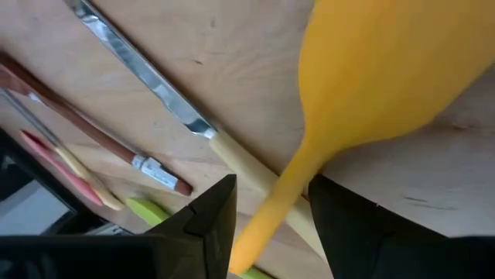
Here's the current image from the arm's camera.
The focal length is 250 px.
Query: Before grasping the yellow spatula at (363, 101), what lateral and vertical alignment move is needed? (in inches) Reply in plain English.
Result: 0.8 inches right and 1.7 inches up in the gripper's own frame.
